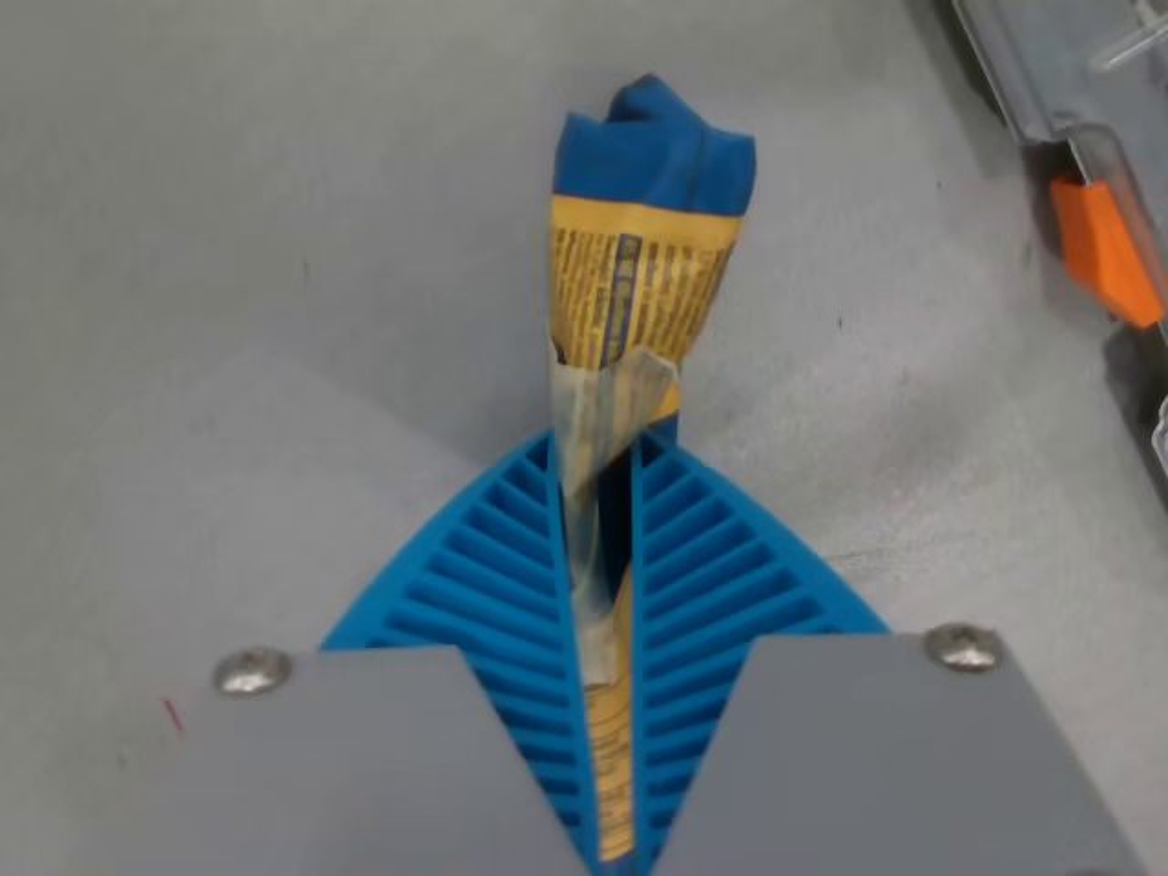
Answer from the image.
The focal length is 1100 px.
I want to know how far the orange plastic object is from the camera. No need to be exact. 18 cm
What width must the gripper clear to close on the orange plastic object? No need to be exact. 1 cm
